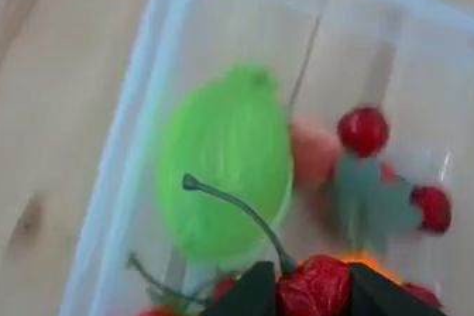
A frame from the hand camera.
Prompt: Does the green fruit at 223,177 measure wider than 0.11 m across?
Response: nope

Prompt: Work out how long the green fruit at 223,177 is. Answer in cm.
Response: about 7.1 cm

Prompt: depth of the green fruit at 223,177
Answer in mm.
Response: about 148 mm

